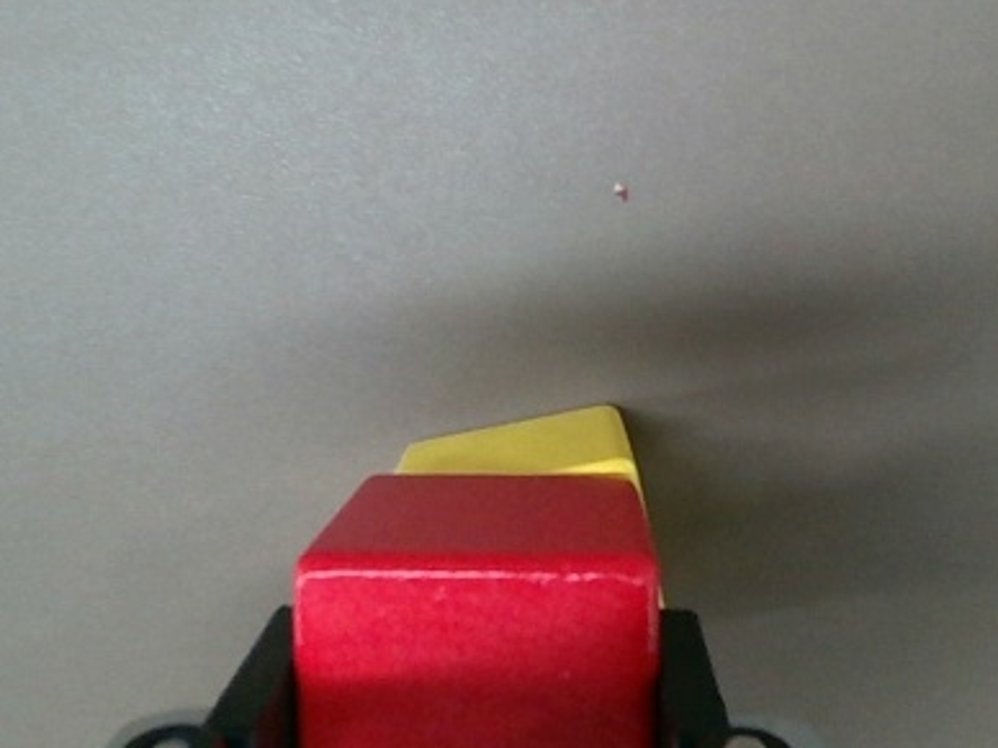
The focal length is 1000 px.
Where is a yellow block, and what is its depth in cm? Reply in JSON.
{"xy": [585, 443], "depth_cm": 20.5}
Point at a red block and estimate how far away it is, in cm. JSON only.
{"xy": [477, 610], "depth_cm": 13.4}
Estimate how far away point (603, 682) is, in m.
0.13
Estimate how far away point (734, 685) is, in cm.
23.8
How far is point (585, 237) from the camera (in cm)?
22.7
